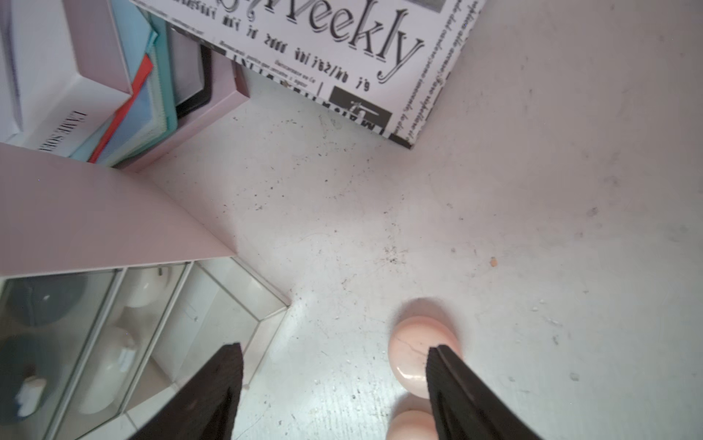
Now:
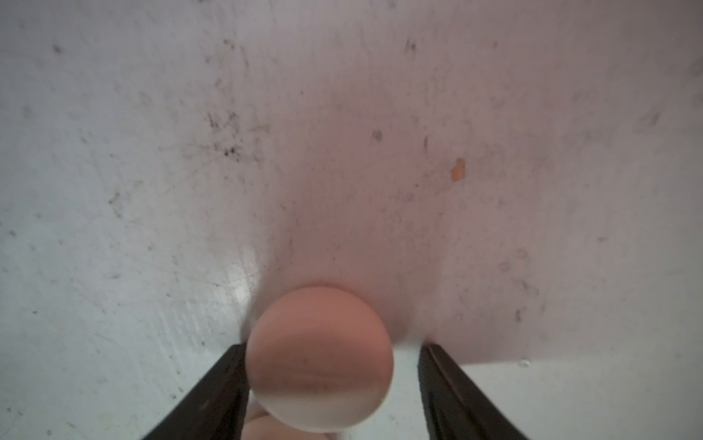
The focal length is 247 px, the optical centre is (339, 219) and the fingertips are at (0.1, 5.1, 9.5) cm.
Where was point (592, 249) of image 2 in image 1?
[582, 297]
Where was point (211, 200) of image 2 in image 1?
[383, 280]
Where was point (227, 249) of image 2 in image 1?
[389, 303]
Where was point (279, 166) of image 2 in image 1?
[412, 265]
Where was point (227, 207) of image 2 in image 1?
[390, 283]
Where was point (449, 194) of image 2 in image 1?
[492, 273]
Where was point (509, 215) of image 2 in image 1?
[526, 280]
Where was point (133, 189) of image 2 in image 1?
[352, 277]
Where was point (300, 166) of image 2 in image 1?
[421, 264]
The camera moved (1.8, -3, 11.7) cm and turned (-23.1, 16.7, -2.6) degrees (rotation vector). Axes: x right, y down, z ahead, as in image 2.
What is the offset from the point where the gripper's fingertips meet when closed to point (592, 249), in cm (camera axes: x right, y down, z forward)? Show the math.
Same point in image 1: (582, 297)
Lens distortion: small
Without the rotation = (582, 297) rotated by (23.1, -16.7, 2.6) degrees = (462, 197)
Disparity in x = 462 - 592 = -130 px
Pixels from centre = 462 - 339 = 123 px
Depth = (focal length * move right - pixels from centre * move ahead) / disparity = (247 * 1.8 - 123 * 11.7) / (-130) = (444.6 - 1439.1) / (-130) = -994.5 / (-130) = 7.7 cm
Right of the camera = (x - centre x) * depth / focal length = (592 - 339) * 7.7 / 247 = 7.9 cm
Down from the camera = (y - centre y) * depth / focal length = (249 - 219) * 7.7 / 247 = 0.9 cm
From the fingertips = (right, down, depth) - fingertips = (7.9, 0.9, 7.7) - (0.1, 5.1, 9.5) = (7.8, -4.2, -1.8) cm
If I closed now, would that point be between the fingertips? no
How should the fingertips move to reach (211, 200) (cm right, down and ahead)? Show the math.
Same point in image 1: (383, 280)
Lens distortion: small
Without the rotation = (383, 280) rotated by (23.1, -16.7, 2.6) degrees = (309, 178)
Disparity in x = 309 - 211 = 98 px
Pixels from centre = 309 - 339 = -30 px
Depth = (focal length * move right - pixels from centre * move ahead) / disparity = (247 * 1.8 - (-30) * 11.7) / 98 = (444.6 - (-351)) / 98 = 795.6 / 98 = 8.1 cm
Right of the camera = (x - centre x) * depth / focal length = (211 - 339) * 8.1 / 247 = -4.2 cm
Down from the camera = (y - centre y) * depth / focal length = (200 - 219) * 8.1 / 247 = -0.6 cm
From the fingertips = (right, down, depth) - fingertips = (-4.2, -0.6, 8.1) - (0.1, 5.1, 9.5) = (-4.3, -5.7, -1.4) cm
If I closed now, would that point be between the fingertips? no
